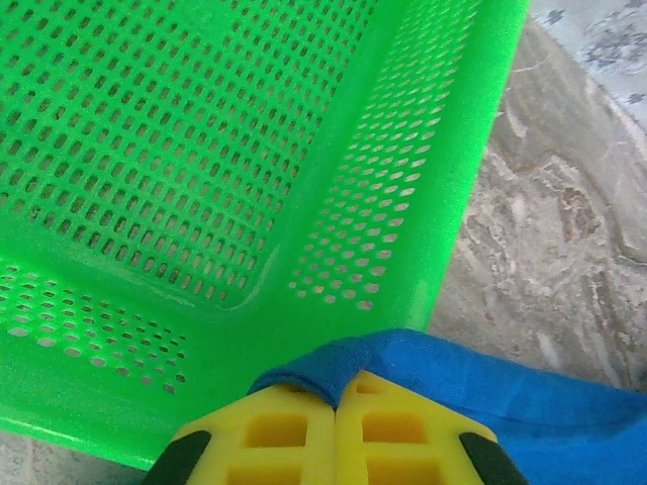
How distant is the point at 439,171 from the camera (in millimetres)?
156

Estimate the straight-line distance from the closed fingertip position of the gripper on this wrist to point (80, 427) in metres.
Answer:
0.063

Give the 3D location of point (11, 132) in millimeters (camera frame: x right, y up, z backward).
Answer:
(-141, 49, -175)

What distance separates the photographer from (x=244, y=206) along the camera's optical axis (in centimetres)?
21.2

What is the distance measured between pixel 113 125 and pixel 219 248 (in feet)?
0.256

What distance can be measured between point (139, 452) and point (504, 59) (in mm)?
197

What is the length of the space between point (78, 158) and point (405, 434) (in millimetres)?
188

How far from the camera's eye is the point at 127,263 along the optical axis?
0.610ft

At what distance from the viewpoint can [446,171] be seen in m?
0.155

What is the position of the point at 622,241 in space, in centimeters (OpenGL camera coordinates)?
(26.5, 0.1, -35.4)

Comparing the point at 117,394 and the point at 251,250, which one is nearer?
the point at 117,394

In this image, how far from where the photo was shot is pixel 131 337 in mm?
147

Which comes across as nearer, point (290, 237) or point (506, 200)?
point (290, 237)

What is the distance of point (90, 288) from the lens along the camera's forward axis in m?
0.168

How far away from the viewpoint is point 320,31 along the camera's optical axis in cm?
24.4

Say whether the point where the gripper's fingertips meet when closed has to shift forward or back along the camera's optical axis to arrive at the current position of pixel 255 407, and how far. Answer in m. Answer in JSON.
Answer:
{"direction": "back", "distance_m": 0.021}

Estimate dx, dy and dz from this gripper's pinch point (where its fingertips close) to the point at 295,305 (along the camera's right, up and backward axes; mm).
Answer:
(-16, 6, -89)

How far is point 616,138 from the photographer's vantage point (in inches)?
14.50

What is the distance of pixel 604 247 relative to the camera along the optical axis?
0.343m

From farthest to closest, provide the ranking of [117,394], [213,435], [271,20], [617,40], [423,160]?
[617,40]
[271,20]
[423,160]
[117,394]
[213,435]

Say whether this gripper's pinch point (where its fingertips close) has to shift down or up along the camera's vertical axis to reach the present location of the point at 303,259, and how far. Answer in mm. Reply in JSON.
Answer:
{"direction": "up", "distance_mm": 27}

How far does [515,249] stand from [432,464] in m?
0.275

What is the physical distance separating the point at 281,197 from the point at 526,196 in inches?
8.00

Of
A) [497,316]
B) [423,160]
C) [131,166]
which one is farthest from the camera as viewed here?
[497,316]

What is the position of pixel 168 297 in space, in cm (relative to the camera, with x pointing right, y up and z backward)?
(-7.6, -2.6, -18.8)

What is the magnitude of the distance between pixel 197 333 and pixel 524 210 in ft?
0.846
